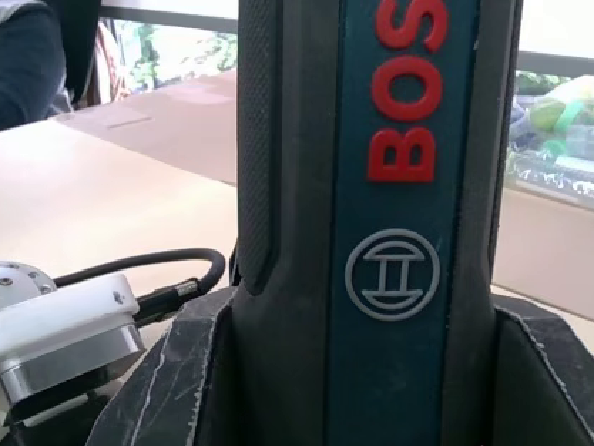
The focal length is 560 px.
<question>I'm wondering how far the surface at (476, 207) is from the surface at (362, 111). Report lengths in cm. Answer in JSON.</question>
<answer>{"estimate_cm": 1.9}</answer>
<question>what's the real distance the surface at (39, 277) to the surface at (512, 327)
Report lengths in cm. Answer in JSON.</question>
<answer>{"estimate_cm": 23.2}</answer>
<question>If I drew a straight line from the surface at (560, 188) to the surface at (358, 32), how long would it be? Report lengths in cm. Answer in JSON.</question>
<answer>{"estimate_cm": 45.5}</answer>
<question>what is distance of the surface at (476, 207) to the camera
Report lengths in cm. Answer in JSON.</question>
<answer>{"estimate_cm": 6.7}</answer>
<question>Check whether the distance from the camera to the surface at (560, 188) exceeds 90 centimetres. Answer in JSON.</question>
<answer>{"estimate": false}</answer>
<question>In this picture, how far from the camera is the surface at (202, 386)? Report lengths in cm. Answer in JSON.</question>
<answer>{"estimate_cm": 6.3}</answer>
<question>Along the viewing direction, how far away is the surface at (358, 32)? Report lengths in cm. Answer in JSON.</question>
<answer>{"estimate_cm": 6.2}</answer>
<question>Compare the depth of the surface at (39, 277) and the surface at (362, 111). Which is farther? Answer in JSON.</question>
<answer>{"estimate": "surface at (39, 277)"}</answer>
